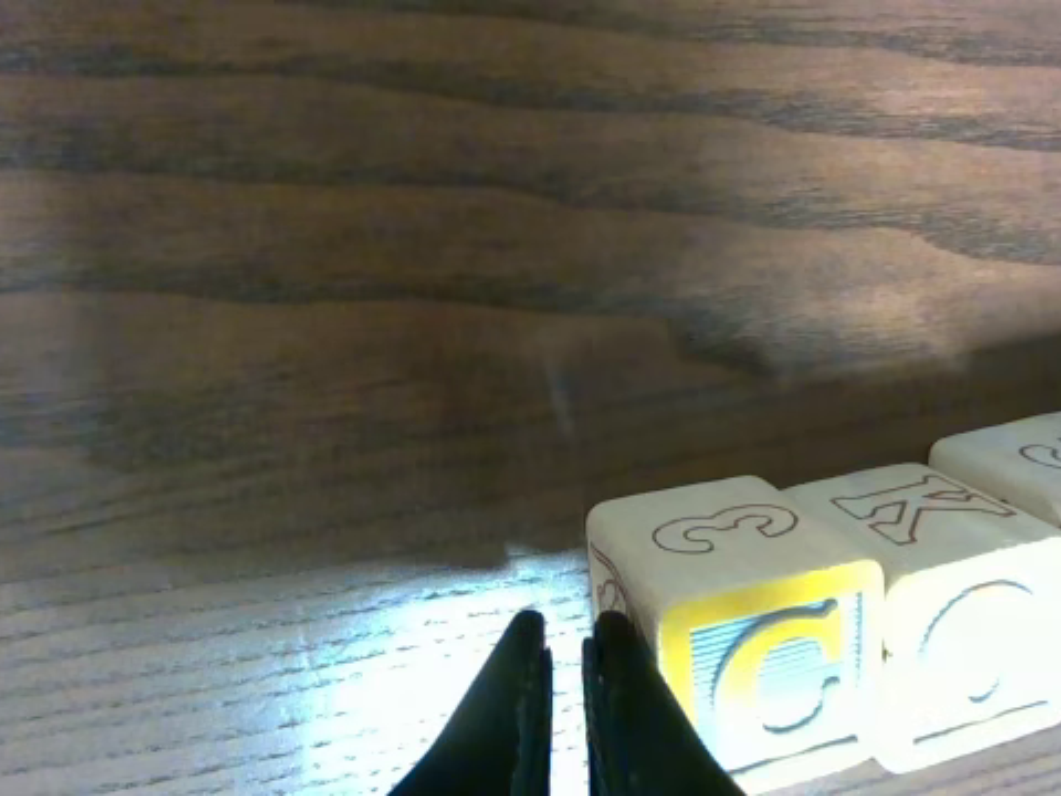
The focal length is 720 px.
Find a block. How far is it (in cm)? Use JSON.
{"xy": [982, 564], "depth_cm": 9.0}
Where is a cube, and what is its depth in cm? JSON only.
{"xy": [746, 593], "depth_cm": 8.2}
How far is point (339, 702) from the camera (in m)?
0.107
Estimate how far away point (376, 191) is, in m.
0.092
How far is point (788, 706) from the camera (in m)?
0.087
